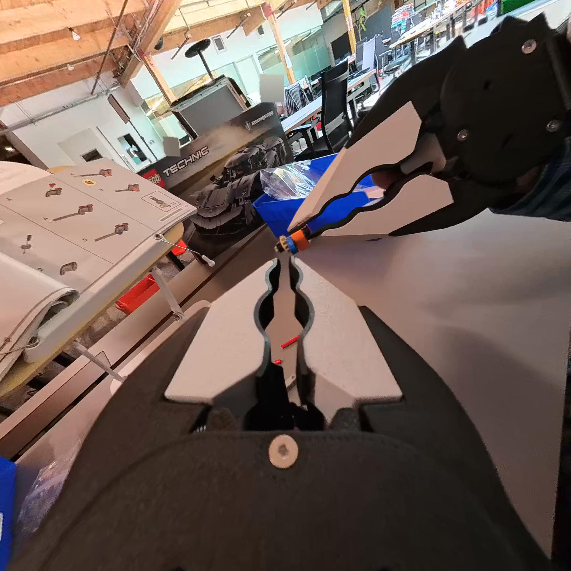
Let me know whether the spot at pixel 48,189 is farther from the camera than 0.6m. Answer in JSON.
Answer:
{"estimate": false}
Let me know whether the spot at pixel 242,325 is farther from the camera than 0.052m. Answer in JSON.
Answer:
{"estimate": true}
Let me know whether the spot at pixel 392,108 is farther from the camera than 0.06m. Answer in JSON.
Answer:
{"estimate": true}
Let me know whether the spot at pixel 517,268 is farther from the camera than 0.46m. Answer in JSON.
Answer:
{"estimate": false}
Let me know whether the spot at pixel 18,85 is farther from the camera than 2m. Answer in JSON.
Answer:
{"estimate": true}
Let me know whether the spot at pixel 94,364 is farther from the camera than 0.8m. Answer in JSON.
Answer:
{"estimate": false}
